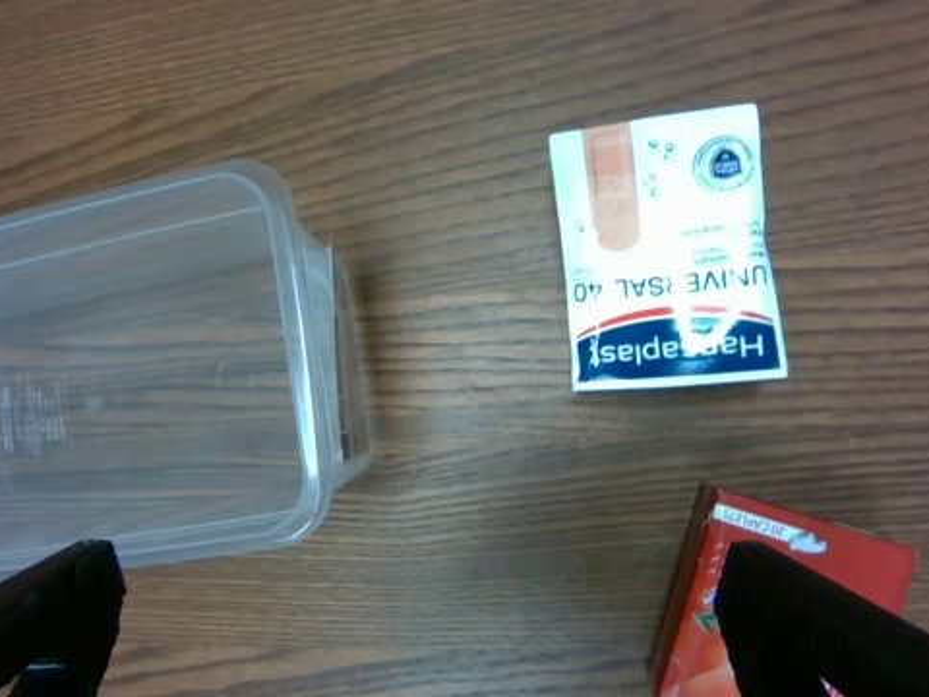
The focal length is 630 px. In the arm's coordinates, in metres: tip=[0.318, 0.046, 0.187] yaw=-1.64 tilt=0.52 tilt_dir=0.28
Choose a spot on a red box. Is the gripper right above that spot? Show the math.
Red box: pixel (866, 562)
Spot straight below the gripper: (495, 447)
Offset right in the image ≈ 0.136 m
Offset up in the image ≈ -0.034 m
Image right, in the arm's axes = (cos(yaw), sin(yaw)) = (cos(-1.64), sin(-1.64)) = (-0.069, -0.998)
Image up, in the arm's axes = (-sin(yaw), cos(yaw)) = (0.998, -0.069)
Move = offset right × image right + offset up × image up = 0.136 × (-0.069, -0.998) + (-0.034) × (0.998, -0.069) = (-0.043, -0.133) m
Goal = tip + move = (0.318, 0.046) + (-0.043, -0.133) = (0.275, -0.087) m
Length of the move = √((-0.043)² + (-0.133)²) = 0.140 m
Lined up (within 0.02 m)? 0.140 ≥ 0.02, so no
